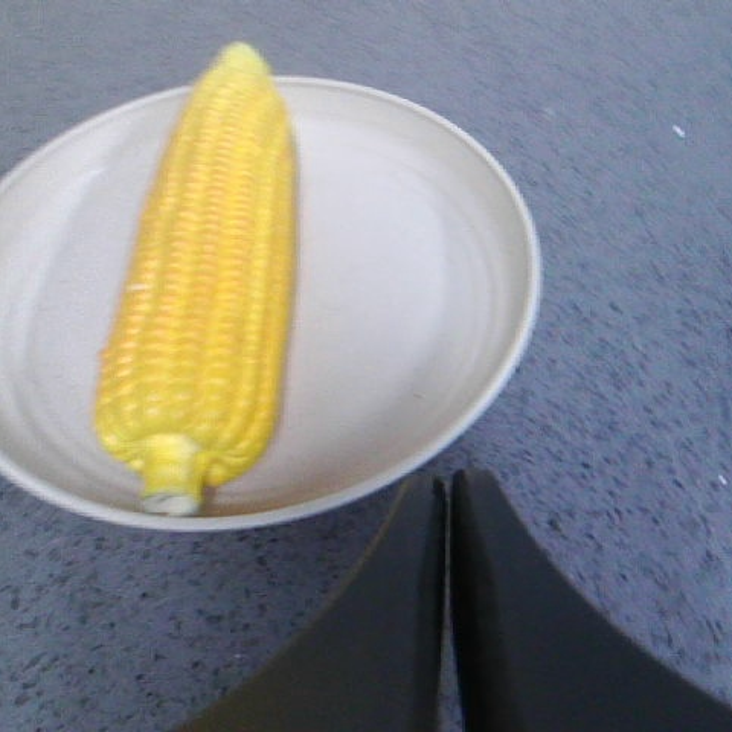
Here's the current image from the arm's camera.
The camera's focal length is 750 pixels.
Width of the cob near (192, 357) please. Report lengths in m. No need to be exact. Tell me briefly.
0.05 m, roughly.
